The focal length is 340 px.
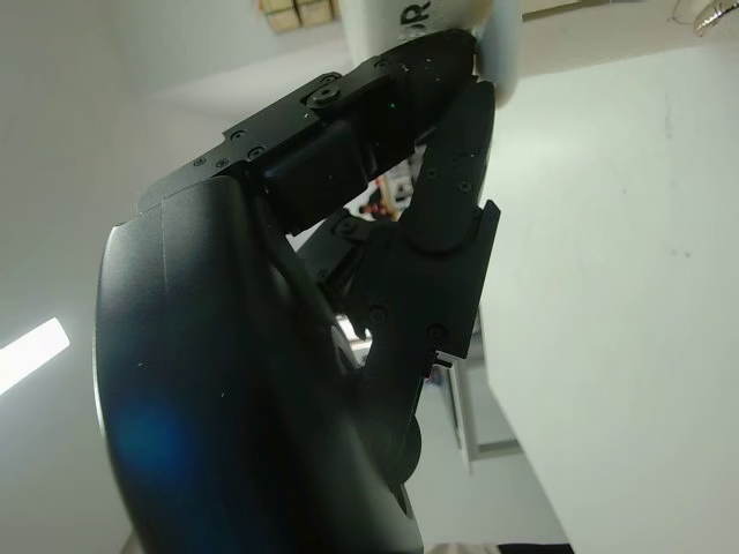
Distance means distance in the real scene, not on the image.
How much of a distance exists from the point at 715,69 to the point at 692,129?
0.03 m

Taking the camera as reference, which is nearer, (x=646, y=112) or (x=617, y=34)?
(x=617, y=34)

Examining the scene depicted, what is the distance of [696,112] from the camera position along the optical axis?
0.523 feet

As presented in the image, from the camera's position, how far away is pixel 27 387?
2.12 m

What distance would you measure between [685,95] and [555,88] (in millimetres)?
141

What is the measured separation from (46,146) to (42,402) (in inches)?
66.99

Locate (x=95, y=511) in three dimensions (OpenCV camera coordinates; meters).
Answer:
(-1.964, 1.803, 2.473)

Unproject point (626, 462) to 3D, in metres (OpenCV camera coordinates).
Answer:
(0.242, 0.176, 0.307)

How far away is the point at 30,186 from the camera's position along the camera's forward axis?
7.189 feet

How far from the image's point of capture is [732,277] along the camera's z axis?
0.16 metres

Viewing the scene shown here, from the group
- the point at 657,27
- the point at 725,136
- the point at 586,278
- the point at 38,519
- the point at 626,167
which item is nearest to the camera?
the point at 657,27

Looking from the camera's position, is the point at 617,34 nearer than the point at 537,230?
Yes

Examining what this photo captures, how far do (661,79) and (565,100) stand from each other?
0.351 ft

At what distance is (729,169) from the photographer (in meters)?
0.15

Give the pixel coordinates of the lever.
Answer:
(495, 47)

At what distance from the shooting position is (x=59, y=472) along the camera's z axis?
2.27 meters

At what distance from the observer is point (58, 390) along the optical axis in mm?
2279

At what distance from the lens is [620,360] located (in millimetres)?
282
